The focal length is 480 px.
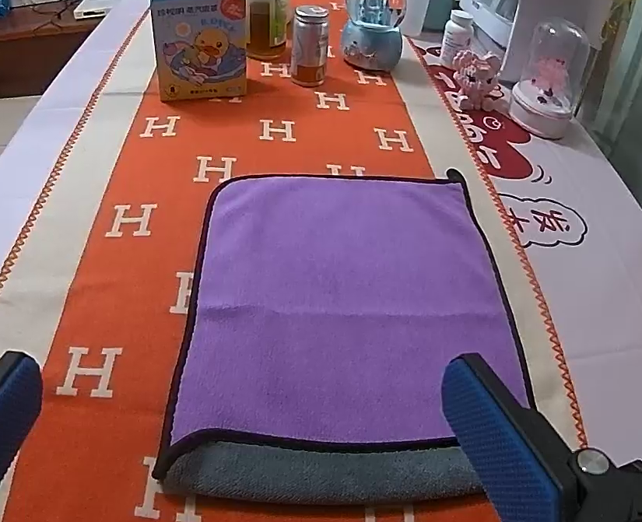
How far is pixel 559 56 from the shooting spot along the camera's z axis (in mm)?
606

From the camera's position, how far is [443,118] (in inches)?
26.03

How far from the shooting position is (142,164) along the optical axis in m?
0.521

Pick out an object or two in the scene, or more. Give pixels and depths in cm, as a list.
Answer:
- can (310, 44): 63.3 cm
- orange H-pattern runner (100, 372): 34.5 cm
- snow globe (373, 21): 69.6 cm
- bottle (268, 9): 66.4 cm
- blue duck box (198, 40): 56.0 cm
- purple towel (349, 302): 41.9 cm

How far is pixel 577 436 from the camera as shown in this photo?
0.352m

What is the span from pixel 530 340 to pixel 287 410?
234 mm

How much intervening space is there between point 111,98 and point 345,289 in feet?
1.491

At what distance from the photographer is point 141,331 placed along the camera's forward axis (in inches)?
14.83

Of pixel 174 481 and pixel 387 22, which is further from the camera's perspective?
pixel 387 22

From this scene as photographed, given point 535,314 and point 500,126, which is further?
point 500,126

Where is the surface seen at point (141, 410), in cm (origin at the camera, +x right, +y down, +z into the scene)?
(-13.1, 11.5, 33.0)

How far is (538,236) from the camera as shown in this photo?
51.7 centimetres

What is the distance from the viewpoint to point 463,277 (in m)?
0.454

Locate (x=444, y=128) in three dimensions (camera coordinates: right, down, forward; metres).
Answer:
(0.179, -0.181, 0.644)

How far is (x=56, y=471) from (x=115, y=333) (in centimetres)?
13.0

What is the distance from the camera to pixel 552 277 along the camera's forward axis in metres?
0.476

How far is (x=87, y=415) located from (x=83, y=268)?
0.154m

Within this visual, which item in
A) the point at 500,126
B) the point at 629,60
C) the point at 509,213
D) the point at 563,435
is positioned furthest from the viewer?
the point at 629,60
